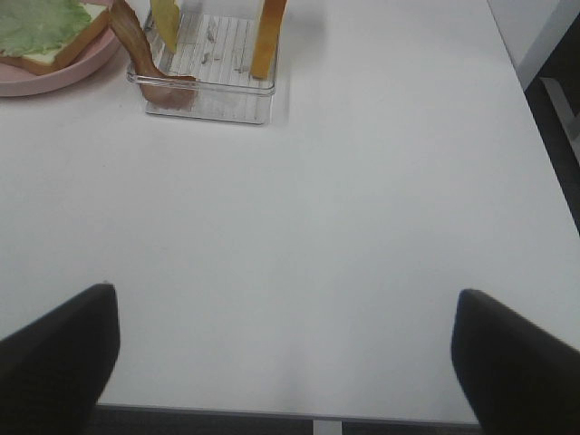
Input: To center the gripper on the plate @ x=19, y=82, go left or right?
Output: left
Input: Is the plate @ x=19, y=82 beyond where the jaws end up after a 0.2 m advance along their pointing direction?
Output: yes
